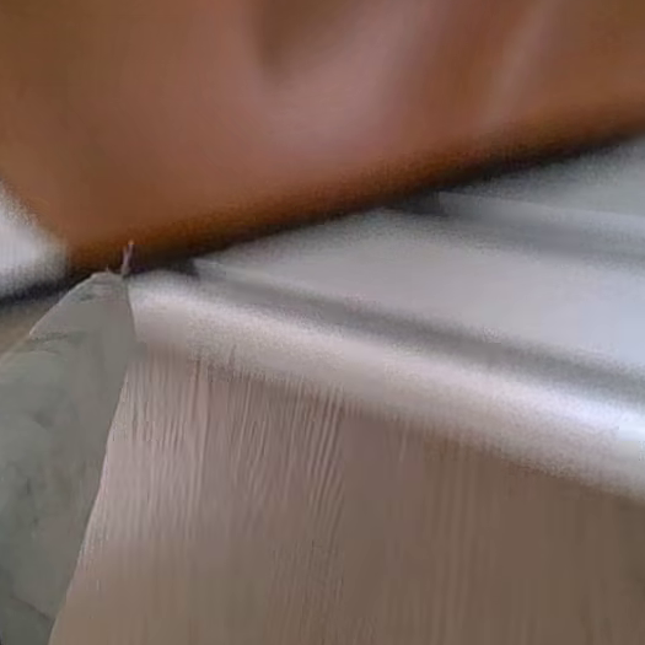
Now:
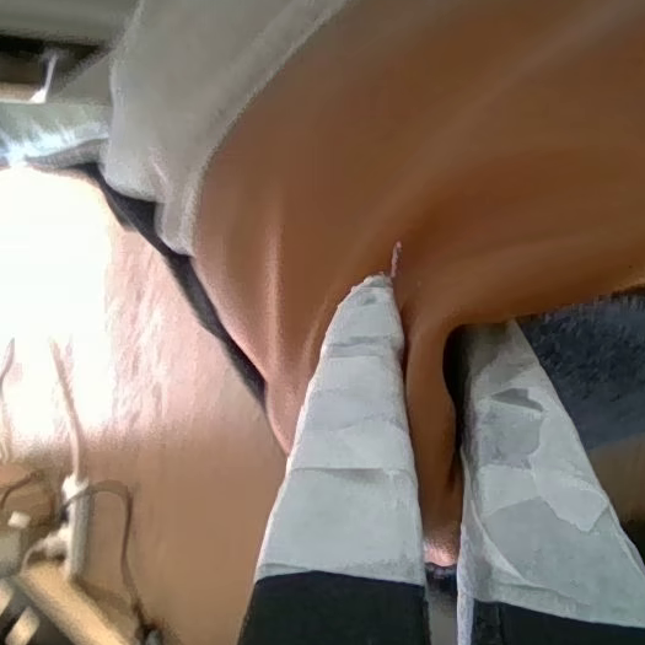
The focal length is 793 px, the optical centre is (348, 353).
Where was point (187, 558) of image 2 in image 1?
out of view
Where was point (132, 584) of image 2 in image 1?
out of view
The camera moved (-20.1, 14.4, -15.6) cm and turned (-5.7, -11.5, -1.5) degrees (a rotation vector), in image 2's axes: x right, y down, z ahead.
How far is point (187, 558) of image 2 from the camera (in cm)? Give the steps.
Same point in image 1: out of view, so can't triangulate
Depth by eye ≈ 128.2 cm
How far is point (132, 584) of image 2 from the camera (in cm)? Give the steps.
Same point in image 1: out of view, so can't triangulate
Depth by eye ≈ 151.1 cm
